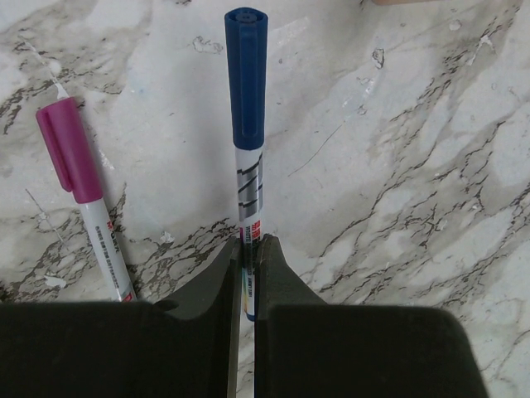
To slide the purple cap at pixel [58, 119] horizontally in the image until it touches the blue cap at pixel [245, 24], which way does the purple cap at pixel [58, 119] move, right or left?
right
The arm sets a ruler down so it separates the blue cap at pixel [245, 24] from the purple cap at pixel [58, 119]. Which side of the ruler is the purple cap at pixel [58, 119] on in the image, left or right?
left
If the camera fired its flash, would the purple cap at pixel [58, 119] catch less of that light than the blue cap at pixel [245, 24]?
yes
